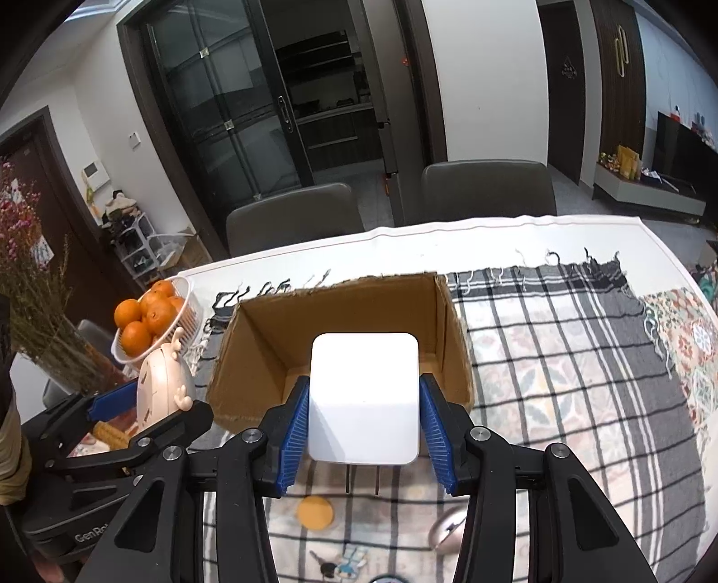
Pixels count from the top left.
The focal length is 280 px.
> Which object, the white plug adapter at x=364, y=396 or the silver mouse at x=446, y=528, has more distance to the camera?
The silver mouse sits farther back.
> What is the depth value of the checked cloth at x=563, y=342?
Depth: 32.7 cm.
> Give me the direct distance from the white plug adapter at x=364, y=396 to the checked cloth at x=563, y=342.
It's about 37.9 cm.
> Please determine how far apart the desk at x=450, y=242 and the orange disc at x=315, y=512 are.
Around 52.2 cm.
> between the orange disc at x=315, y=512 and the desk at x=450, y=242 which is further from camera
The more distant is the desk.
> Which sits closer to the camera, the spot at pixel x=221, y=246 or the spot at pixel x=178, y=109, in this frame?
Going with the spot at pixel x=178, y=109.
> Depth reading at the spot at pixel x=534, y=388?
It's 29.6 cm away.
